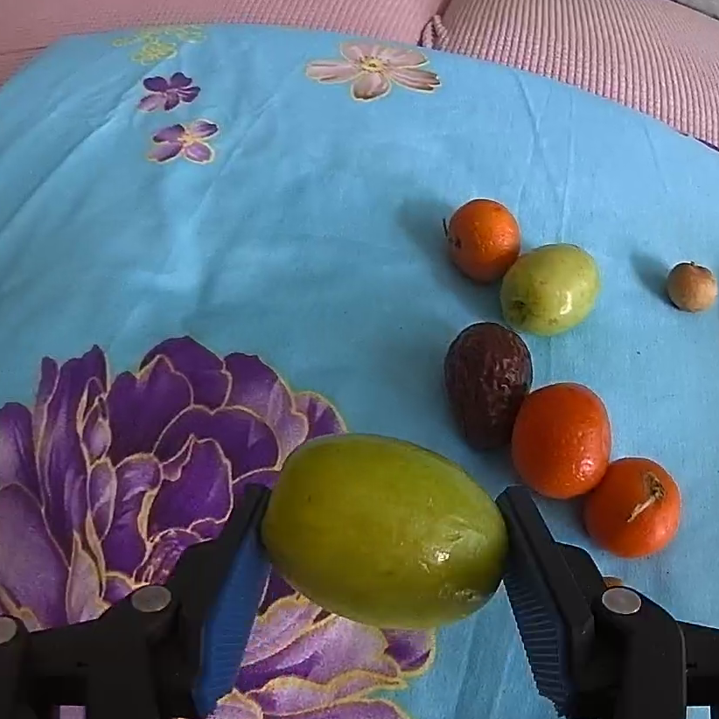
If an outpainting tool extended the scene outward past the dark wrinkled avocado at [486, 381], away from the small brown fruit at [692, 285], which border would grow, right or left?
left
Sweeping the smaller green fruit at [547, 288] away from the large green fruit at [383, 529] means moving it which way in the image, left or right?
right
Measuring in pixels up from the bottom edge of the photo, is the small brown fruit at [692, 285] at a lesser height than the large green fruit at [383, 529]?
no
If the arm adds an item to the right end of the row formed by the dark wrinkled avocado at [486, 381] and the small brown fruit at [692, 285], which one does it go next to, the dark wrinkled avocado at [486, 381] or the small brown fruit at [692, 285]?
the small brown fruit
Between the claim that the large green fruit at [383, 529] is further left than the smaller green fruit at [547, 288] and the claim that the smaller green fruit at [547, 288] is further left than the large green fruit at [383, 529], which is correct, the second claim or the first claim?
the first claim
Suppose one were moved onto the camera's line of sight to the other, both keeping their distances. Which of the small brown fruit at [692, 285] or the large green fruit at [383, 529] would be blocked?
the small brown fruit
